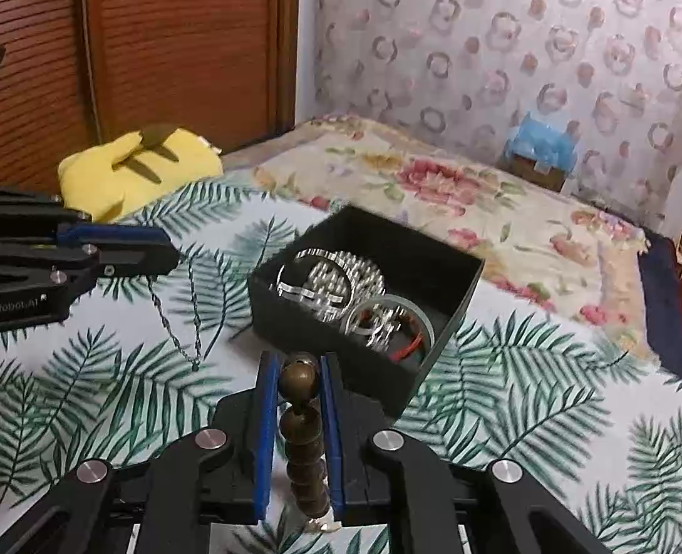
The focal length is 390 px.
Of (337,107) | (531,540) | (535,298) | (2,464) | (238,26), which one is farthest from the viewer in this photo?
(337,107)

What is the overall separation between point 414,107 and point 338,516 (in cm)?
221.1

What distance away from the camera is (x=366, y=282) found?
1.057ft

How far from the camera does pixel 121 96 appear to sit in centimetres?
76.8

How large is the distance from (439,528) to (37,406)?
28.4 centimetres

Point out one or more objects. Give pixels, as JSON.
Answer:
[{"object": "silver chain", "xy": [197, 323]}, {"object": "brown wooden bead bracelet", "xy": [300, 437]}, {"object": "box", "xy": [332, 343]}]

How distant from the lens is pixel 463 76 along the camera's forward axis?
1.78 metres

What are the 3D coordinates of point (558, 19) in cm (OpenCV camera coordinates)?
(111.6, -123.9, 136.0)

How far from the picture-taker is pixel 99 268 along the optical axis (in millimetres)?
144

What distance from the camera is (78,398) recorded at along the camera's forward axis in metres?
0.22

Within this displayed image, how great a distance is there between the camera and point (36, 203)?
0.15m

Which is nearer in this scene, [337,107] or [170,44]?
[170,44]

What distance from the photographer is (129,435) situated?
8.19 inches

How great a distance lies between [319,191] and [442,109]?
4.208 ft

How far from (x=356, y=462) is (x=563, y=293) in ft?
2.93

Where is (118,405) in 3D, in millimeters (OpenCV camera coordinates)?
(-150, 90, 223)

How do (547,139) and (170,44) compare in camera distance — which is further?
(547,139)

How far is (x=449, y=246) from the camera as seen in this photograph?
29.5 centimetres
